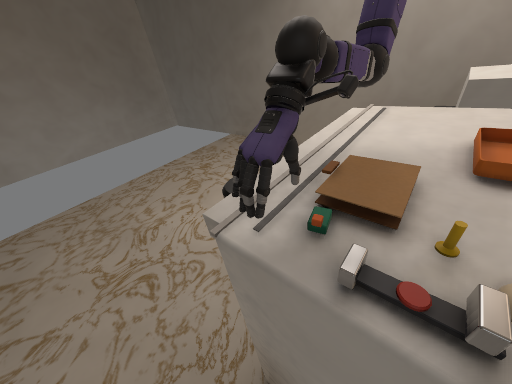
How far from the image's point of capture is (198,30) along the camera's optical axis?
3.078 m

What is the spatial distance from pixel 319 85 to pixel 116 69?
3840mm

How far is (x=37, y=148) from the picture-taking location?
10.920 feet

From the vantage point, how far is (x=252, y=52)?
105.58 inches

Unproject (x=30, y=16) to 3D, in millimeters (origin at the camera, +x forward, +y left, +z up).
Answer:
(2918, 3267, 2543)

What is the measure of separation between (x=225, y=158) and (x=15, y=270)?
88.29 inches

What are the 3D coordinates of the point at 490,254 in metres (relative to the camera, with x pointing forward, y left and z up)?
(0.268, -0.312, -0.083)

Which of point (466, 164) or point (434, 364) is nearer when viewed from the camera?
point (434, 364)

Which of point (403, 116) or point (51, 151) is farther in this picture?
point (51, 151)

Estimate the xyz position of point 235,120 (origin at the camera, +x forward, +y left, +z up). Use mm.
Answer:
(3545, 361, 1258)

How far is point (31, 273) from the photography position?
5.103 ft

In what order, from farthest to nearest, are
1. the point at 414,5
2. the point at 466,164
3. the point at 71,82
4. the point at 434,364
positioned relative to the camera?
1. the point at 71,82
2. the point at 414,5
3. the point at 466,164
4. the point at 434,364

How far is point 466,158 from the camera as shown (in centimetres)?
46.4

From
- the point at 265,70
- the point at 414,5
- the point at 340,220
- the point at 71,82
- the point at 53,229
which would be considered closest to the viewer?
the point at 340,220

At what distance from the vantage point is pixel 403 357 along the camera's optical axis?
199 mm

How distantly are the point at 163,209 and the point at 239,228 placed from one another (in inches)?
74.21

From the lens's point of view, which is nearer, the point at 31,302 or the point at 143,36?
the point at 31,302

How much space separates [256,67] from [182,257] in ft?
8.490

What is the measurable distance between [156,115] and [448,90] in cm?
490.5

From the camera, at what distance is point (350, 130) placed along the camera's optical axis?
707 millimetres

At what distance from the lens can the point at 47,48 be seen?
3118 millimetres

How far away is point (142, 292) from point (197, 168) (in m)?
1.732

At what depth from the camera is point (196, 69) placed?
3535 millimetres
